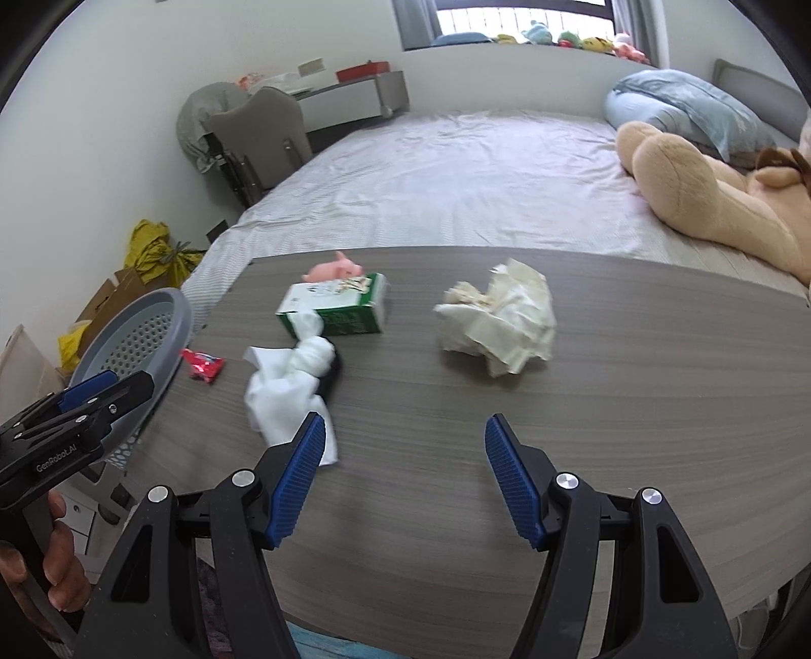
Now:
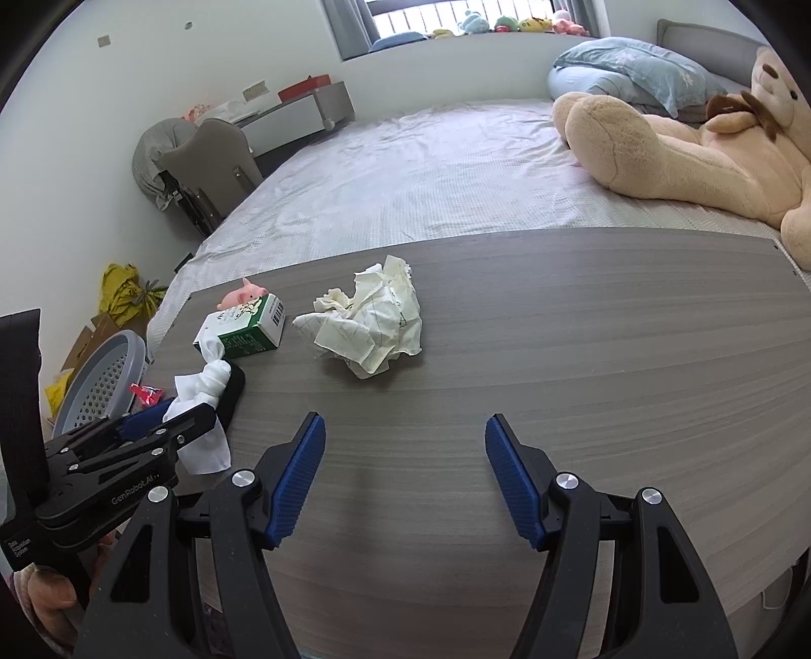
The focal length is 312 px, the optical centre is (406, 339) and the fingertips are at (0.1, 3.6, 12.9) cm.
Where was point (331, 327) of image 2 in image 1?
[487, 322]
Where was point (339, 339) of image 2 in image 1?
[492, 335]
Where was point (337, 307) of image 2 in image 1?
[473, 302]
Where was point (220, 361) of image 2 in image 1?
[319, 338]
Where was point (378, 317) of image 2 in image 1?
[524, 319]
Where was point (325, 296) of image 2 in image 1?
[457, 288]
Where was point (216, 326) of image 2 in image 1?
[308, 298]
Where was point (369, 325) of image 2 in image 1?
[517, 326]
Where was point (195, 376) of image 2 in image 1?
[287, 352]
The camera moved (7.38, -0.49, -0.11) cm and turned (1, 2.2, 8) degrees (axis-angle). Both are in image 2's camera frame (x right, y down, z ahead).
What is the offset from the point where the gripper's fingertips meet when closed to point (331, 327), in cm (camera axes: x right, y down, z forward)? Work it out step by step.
In image 1: (487, 322)
Lens distortion: small
With the camera's turn undone = (487, 322) rotated by (-1, -2.2, -8) degrees = (472, 317)
Disparity in x = 472 - 331 = 141 px
Pixels from centre = 472 - 406 = 66 px
Depth = (focal length * move right - pixels from centre * move ahead) / disparity = (312 * 7.38 - 66 * (-0.11)) / 141 = (2302.56 - (-7.26)) / 141 = 2309.82 / 141 = 16.4 cm
Right of the camera = (x - centre x) * depth / focal length = (331 - 406) * 16.4 / 312 = -3.9 cm
Down from the camera = (y - centre y) * depth / focal length = (327 - 339) * 16.4 / 312 = -0.6 cm
From the fingertips = (right, down, depth) - fingertips = (-3.9, -0.6, 16.4) - (0.1, 3.6, 12.9) = (-4.0, -4.2, 3.5) cm
If I closed now, would that point be between the fingertips? no
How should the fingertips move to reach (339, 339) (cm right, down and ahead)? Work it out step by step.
In image 1: (492, 335)
Lens distortion: small
With the camera's turn undone = (492, 335) rotated by (-1, -2.2, -8) degrees = (478, 329)
Disparity in x = 478 - 339 = 139 px
Pixels from centre = 478 - 406 = 72 px
Depth = (focal length * move right - pixels from centre * move ahead) / disparity = (312 * 7.38 - 72 * (-0.11)) / 139 = (2302.56 - (-7.92)) / 139 = 2310.48 / 139 = 16.6 cm
Right of the camera = (x - centre x) * depth / focal length = (339 - 406) * 16.6 / 312 = -3.6 cm
Down from the camera = (y - centre y) * depth / focal length = (339 - 339) * 16.6 / 312 = 0.0 cm
From the fingertips = (right, down, depth) - fingertips = (-3.6, 0.0, 16.6) - (0.1, 3.6, 12.9) = (-3.7, -3.6, 3.7) cm
If I closed now, would that point be between the fingertips? no
